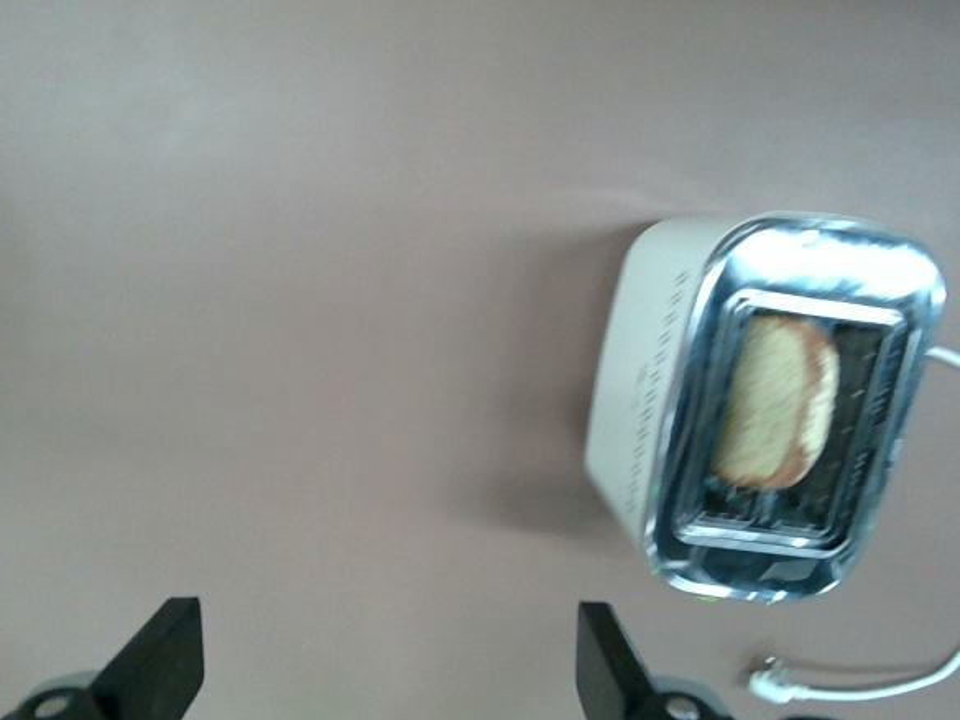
For this image, determine the depth of the bread. No need to be exact. Say it as you would aloud. Answer: Thirty-eight centimetres.
the move, not forward, that aims the claw at the bread? No need to be exact. Say it as you would aloud. Answer: Right by twenty-two centimetres, up by four centimetres.
Determine the axial distance between the fingertips and the toaster located at [699, 278]. No need to be exact. Say it as you would aloud. Answer: Twenty-three centimetres.
